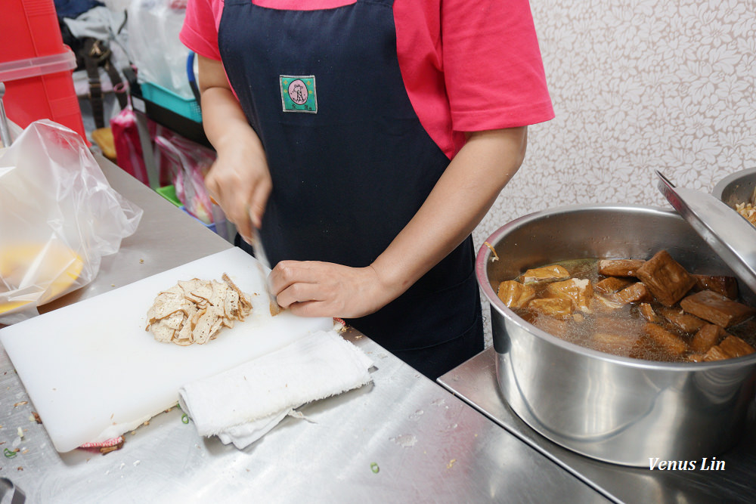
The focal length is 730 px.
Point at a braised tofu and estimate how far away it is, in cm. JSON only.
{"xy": [665, 278], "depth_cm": 91.7}
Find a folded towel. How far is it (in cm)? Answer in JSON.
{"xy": [273, 388], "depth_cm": 88.7}
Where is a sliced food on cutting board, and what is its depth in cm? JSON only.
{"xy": [196, 310], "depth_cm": 102.7}
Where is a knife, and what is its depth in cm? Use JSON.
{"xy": [259, 261], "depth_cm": 115.3}
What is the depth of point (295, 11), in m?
1.058
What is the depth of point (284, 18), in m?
1.063
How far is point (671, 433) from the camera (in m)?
0.774
